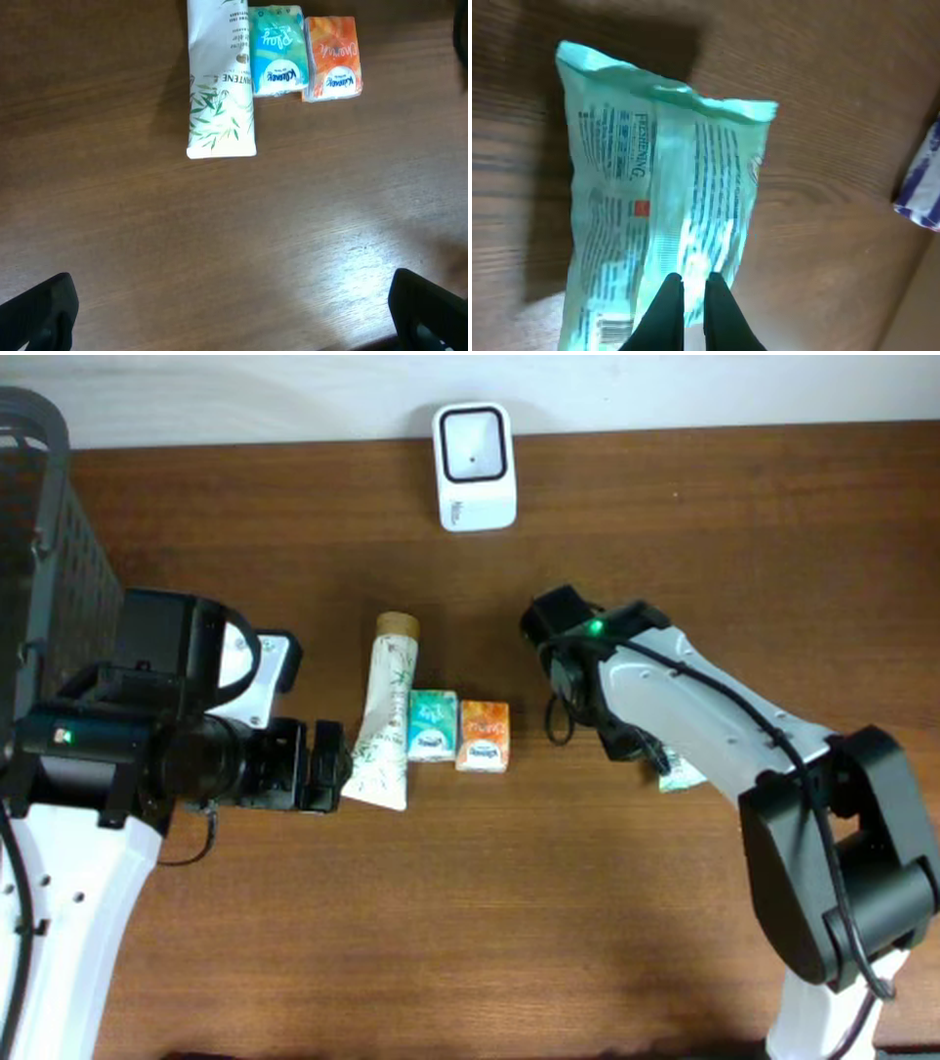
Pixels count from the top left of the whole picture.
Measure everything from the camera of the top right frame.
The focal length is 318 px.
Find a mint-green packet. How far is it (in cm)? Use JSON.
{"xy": [663, 175], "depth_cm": 11.0}
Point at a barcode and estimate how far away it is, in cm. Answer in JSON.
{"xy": [612, 330], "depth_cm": 11.4}
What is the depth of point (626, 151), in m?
0.107
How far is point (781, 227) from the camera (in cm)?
23.8
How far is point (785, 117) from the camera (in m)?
0.199
